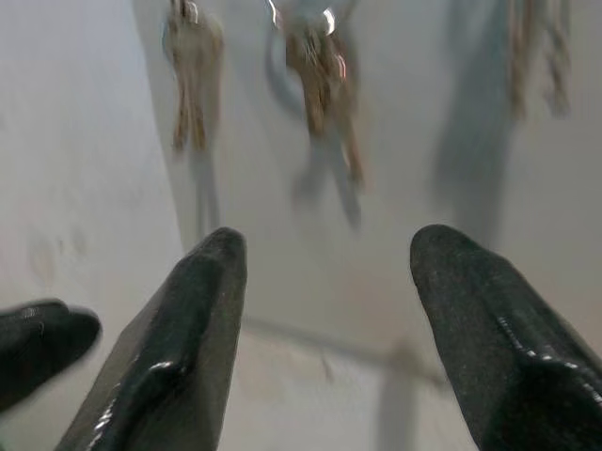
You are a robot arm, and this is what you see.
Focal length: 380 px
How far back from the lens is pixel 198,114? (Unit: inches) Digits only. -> 7.4
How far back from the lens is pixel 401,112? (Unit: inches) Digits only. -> 5.1
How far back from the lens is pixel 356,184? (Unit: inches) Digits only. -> 5.7
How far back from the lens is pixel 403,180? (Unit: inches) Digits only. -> 5.3
